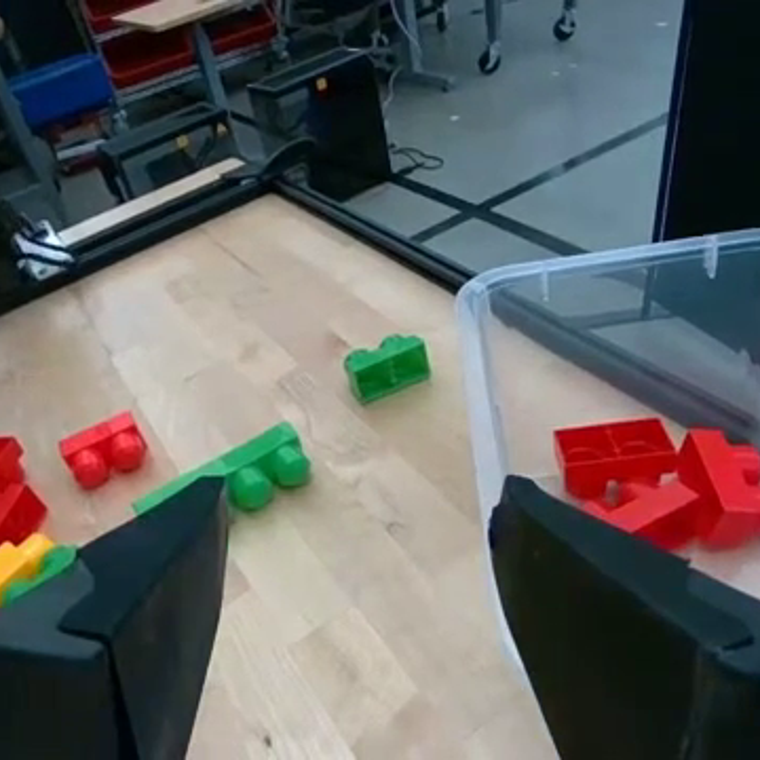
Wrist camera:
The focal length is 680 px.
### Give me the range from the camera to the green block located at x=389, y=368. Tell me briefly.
543 millimetres from the camera.

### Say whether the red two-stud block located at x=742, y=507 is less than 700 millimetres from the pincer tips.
Yes

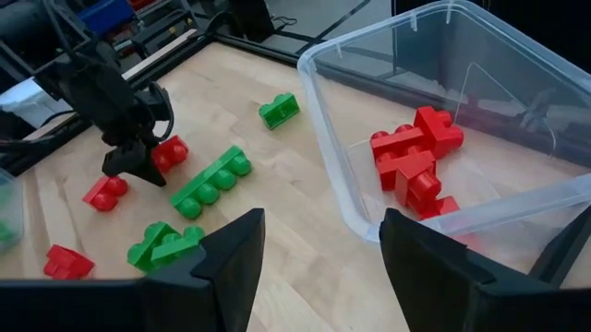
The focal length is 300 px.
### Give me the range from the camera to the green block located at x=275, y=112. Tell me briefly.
498 millimetres from the camera.

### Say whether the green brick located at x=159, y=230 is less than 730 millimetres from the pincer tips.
Yes

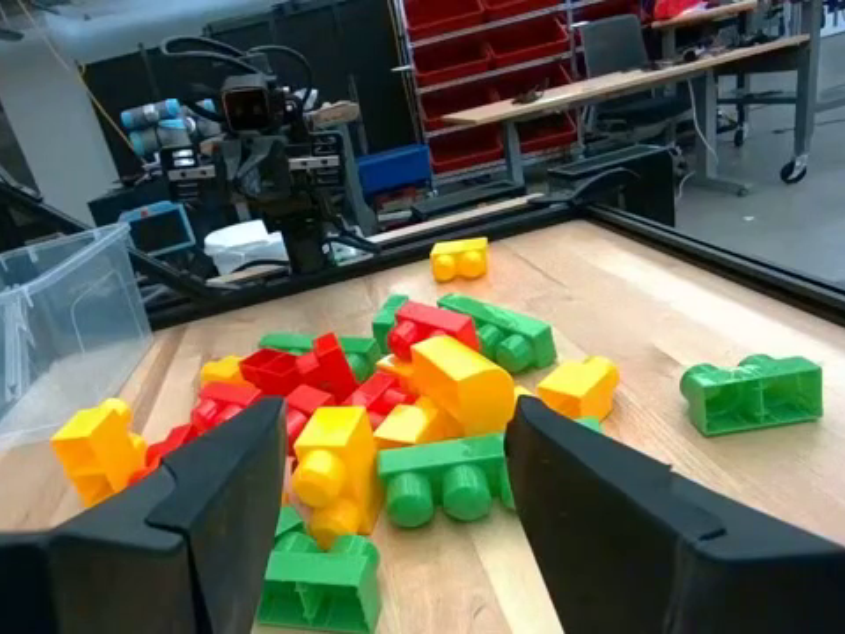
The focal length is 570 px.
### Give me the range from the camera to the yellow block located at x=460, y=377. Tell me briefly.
338 millimetres from the camera.

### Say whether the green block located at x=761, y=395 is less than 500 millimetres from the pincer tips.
Yes

